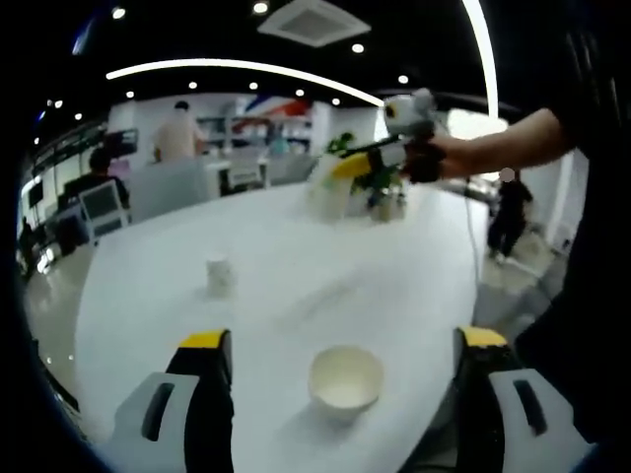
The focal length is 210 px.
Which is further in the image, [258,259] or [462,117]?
[462,117]

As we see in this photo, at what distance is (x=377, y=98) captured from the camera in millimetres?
4743

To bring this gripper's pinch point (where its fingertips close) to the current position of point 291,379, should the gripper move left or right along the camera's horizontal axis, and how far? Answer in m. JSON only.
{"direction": "left", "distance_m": 0.063}

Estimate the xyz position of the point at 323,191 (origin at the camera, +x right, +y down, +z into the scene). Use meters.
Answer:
(-0.018, -0.066, 0.267)

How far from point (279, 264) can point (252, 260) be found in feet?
0.25

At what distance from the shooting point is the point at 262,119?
455.9 centimetres

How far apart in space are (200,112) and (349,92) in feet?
11.98

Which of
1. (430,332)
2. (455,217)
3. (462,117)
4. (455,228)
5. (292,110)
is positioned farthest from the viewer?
(292,110)

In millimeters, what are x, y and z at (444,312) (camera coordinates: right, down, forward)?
(222, 147, 383)

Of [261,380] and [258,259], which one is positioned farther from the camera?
[258,259]

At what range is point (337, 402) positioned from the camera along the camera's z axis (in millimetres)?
133

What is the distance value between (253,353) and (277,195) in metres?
0.95

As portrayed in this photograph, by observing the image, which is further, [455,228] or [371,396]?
[455,228]

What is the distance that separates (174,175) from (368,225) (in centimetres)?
99.2

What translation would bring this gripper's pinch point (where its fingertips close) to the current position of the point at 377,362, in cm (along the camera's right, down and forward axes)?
(3.9, 6.0, 4.6)

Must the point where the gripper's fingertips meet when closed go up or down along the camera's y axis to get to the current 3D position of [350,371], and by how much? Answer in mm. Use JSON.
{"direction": "down", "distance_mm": 64}

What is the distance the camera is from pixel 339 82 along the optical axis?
391.3cm

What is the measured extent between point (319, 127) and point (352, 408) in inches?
265.43

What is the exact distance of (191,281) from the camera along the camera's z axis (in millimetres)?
400

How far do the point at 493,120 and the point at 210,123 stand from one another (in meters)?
6.81

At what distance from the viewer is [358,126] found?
18.388ft

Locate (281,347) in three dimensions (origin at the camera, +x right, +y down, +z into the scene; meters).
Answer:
(-0.090, 0.166, 0.297)

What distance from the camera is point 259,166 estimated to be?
2.73 metres

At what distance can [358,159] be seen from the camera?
24.9 centimetres

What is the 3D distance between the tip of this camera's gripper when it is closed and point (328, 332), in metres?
0.23

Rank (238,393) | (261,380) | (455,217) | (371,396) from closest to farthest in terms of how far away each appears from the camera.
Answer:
1. (371,396)
2. (238,393)
3. (261,380)
4. (455,217)

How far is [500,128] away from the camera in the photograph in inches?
133.11
